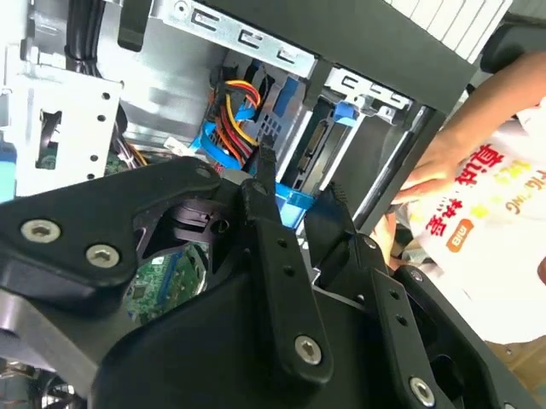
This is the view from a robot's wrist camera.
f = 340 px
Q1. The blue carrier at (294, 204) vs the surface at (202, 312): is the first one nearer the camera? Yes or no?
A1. no

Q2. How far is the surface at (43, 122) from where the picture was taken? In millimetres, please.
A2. 140 millimetres

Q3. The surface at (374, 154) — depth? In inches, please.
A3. 11 inches

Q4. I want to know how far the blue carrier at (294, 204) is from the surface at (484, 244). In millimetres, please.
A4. 655 millimetres

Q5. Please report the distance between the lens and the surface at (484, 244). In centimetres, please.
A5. 69 centimetres

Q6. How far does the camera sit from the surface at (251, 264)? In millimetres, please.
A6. 87 millimetres

